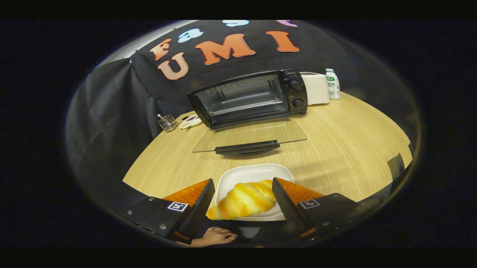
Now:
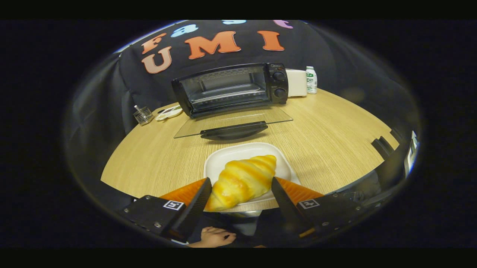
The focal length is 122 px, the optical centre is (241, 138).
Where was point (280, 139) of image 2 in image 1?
[292, 158]
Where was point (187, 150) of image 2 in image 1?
[204, 163]
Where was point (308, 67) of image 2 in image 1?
[327, 70]
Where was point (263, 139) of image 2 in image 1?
[275, 157]
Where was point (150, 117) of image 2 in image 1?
[174, 124]
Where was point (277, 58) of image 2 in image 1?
[294, 60]
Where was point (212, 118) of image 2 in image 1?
[231, 130]
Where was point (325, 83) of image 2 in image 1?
[348, 87]
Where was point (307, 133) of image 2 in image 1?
[322, 150]
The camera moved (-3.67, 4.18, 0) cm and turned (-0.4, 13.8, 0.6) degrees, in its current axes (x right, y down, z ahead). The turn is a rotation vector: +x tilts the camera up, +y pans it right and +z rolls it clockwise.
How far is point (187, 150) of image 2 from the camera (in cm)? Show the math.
Same point in image 1: (204, 163)
Lens distortion: too large to triangulate
Estimated depth: about 28.3 cm
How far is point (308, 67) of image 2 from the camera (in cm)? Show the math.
Same point in image 1: (327, 70)
Lens distortion: too large to triangulate
Estimated depth: about 40.4 cm
